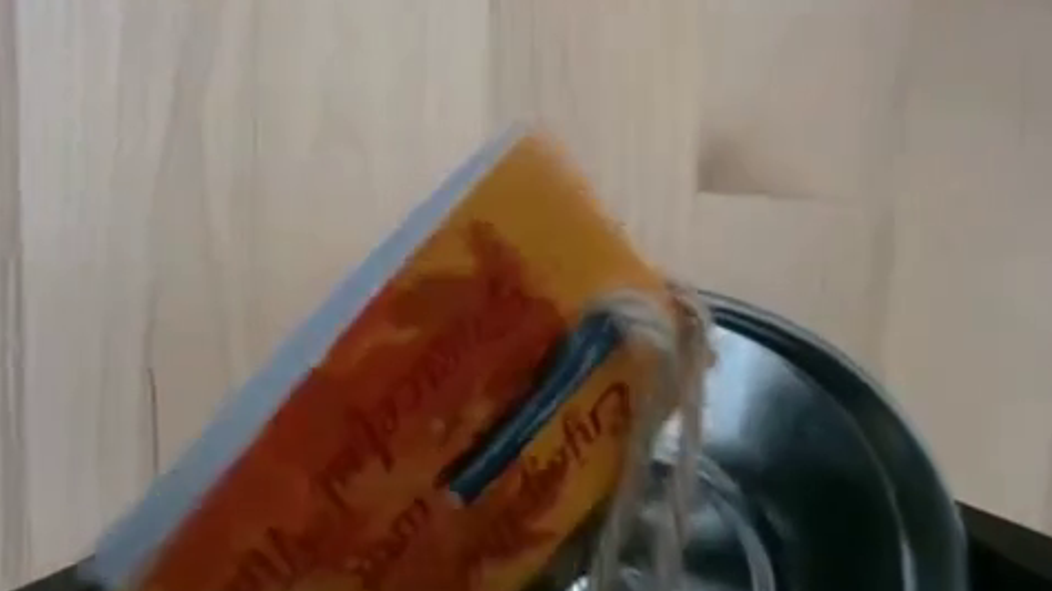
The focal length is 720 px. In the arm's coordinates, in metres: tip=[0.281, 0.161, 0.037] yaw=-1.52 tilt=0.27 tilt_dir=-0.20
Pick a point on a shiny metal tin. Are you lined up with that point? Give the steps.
Shiny metal tin: pixel (743, 576)
Spot straight below the gripper: (587, 495)
Gap right in the picture ≈ 0.011 m
Gap up in the picture ≈ 0.000 m
Picture right, in the arm's axes = (cos(yaw), sin(yaw)) = (cos(-1.52), sin(-1.52)) = (0.051, -0.999)
Picture up, in the arm's axes = (-sin(yaw), cos(yaw)) = (0.999, 0.051)
Move = gap right * picture right + gap up * picture up = 0.011 * (0.051, -0.999) + 0.000 * (0.999, 0.051) = (0.001, -0.011) m
Goal = tip + move = (0.281, 0.161) + (0.001, -0.011) = (0.282, 0.150) m
Length of the move = sqrt(0.001^2 + (-0.011)^2) = 0.011 m
Lined up (within 0.02 m)? 0.011 < 0.02, so yes
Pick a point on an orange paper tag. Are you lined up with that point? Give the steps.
Orange paper tag: pixel (401, 477)
Spot straight below the gripper: (587, 495)
Gap right in the picture ≈ -0.023 m
Gap up in the picture ≈ 0.015 m
Picture right, in the arm's axes = (cos(yaw), sin(yaw)) = (cos(-1.52), sin(-1.52)) = (0.051, -0.999)
Picture up, in the arm's axes = (-sin(yaw), cos(yaw)) = (0.999, 0.051)
Move = gap right * picture right + gap up * picture up = -0.023 * (0.051, -0.999) + 0.015 * (0.999, 0.051) = (0.014, 0.024) m
Goal = tip + move = (0.281, 0.161) + (0.014, 0.024) = (0.295, 0.185) m
Length of the move = sqrt(0.014^2 + 0.024^2) = 0.028 m
Lined up (within 0.02 m)? 0.028 >= 0.02, so no
